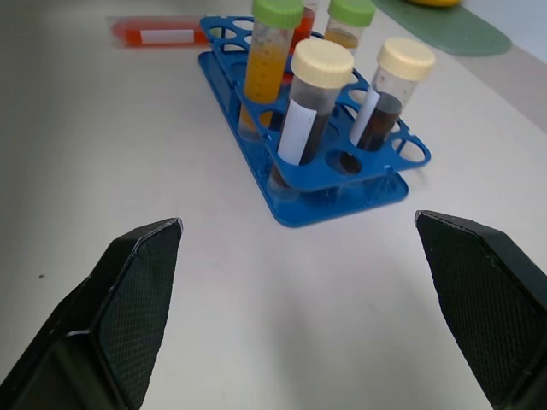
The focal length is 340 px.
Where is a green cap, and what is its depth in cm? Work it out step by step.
Position in the image: (284, 14)
Edges: (252, 14), (302, 14)
Size in the image = 302 − 252 = 50 px
Actual size ≈ 3.3 cm
Depth = focal length × actual size / size in the image = 340 × 3.3 / 50 = 22.4 cm
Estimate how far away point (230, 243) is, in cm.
23.6
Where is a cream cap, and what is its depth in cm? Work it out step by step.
Position in the image: (321, 63)
Edges: (293, 56), (351, 71)
Size in the image = √((351 − 293)² + (71 − 56)²) = 60 px
Actual size ≈ 3.3 cm
Depth = focal length × actual size / size in the image = 340 × 3.3 / 60 = 18.7 cm
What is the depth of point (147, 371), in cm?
7.3
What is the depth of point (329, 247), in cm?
24.9
